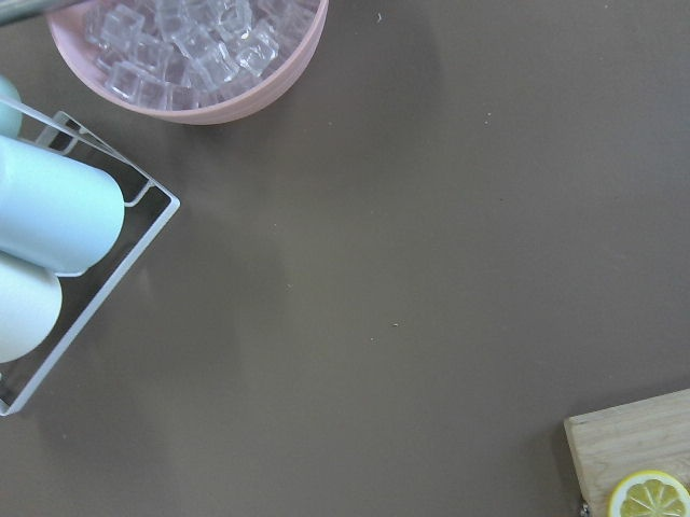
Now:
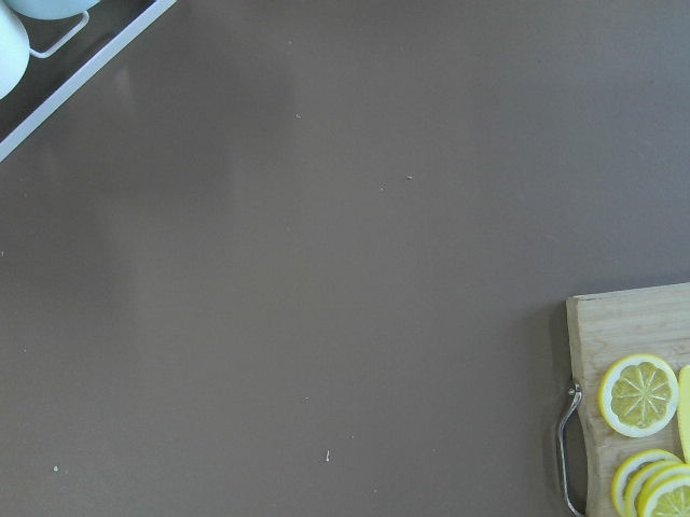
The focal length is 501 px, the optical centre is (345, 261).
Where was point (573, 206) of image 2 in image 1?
[555, 329]
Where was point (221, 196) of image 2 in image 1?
[234, 365]
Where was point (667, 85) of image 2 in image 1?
[632, 199]
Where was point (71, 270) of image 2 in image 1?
[120, 445]
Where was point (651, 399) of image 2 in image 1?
[663, 515]
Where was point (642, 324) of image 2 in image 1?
[642, 440]
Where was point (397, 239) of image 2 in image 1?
[392, 383]
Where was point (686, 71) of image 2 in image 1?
[648, 182]
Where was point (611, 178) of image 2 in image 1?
[590, 296]
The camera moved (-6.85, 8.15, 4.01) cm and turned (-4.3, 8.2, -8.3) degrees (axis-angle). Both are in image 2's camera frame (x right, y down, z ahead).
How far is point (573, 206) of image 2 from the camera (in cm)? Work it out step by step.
Same point in image 1: (555, 329)
Lens distortion: small
With the camera's turn undone = (555, 329) rotated by (4.3, -8.2, 8.3) degrees = (465, 312)
Shift in x = 465 - 573 = -108 px
Pixels from centre = 465 - 345 = 120 px
Depth = (focal length * move right - pixels from centre * move ahead) / shift = (501 * (-6.85) - 120 * 4.01) / (-108) = (-3431.85 - 481.2) / (-108) = -3913.05 / (-108) = 36.2 cm
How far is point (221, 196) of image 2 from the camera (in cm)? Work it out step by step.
Same point in image 1: (234, 365)
Lens distortion: small
With the camera's turn undone = (234, 365) rotated by (4.3, -8.2, 8.3) degrees = (146, 307)
Shift in y = 307 - 196 = 111 px
Pixels from centre = 307 - 261 = 46 px
Depth = (focal length * move down - pixels from centre * move ahead) / shift = (501 * 8.15 - 46 * 4.01) / 111 = (4083.15 - 184.46) / 111 = 3898.69 / 111 = 35.1 cm
